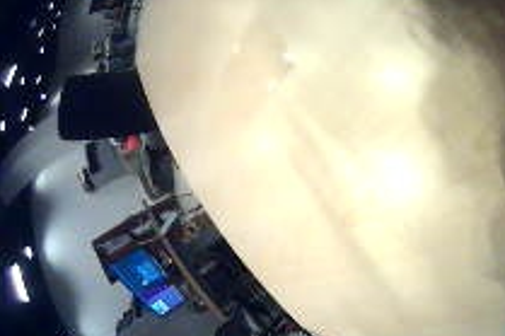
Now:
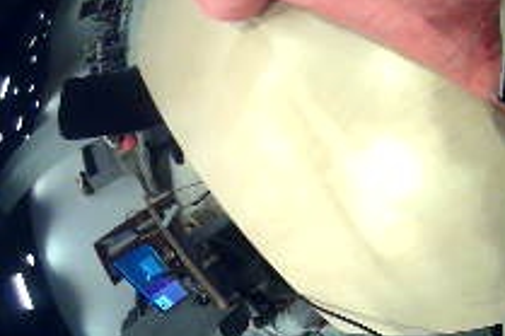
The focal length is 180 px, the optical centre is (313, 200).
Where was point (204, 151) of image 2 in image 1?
[200, 162]
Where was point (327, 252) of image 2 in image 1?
[336, 297]
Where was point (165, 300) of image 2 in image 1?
[161, 305]
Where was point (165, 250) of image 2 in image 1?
[162, 256]
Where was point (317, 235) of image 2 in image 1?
[327, 280]
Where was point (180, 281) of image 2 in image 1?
[176, 287]
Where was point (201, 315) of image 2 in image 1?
[197, 321]
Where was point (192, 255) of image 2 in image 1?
[189, 262]
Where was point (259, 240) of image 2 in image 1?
[259, 270]
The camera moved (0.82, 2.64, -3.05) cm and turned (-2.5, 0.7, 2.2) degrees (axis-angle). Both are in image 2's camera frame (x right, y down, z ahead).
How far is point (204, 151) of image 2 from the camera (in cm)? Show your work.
Match in image 1: (200, 162)
Lens distortion: too large to triangulate
Depth by eye: about 22.8 cm
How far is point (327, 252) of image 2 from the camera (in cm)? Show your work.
Match in image 1: (336, 297)
Lens distortion: too large to triangulate
Depth by eye: about 18.9 cm
